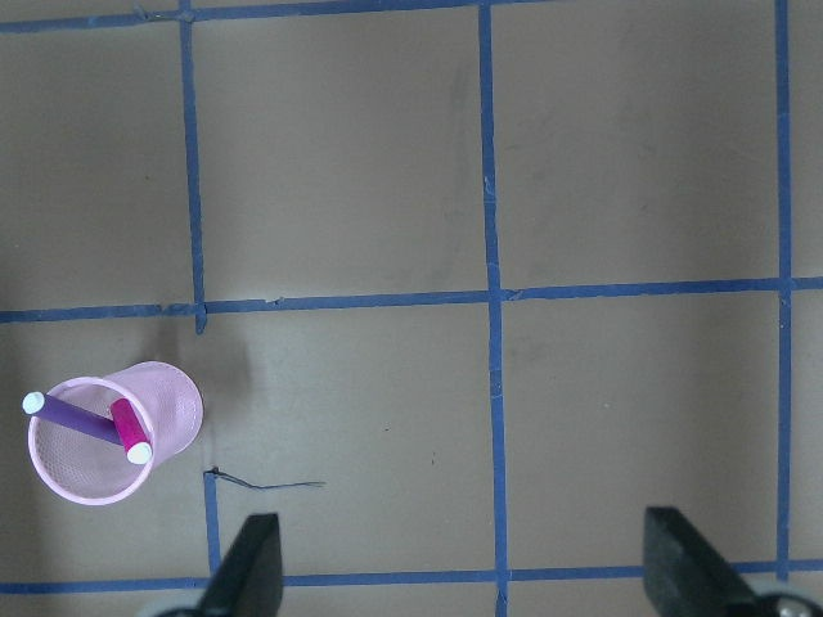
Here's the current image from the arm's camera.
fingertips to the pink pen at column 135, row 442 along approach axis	230 millimetres
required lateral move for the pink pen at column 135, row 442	left
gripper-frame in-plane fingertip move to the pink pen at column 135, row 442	left by 197 millimetres, down by 57 millimetres
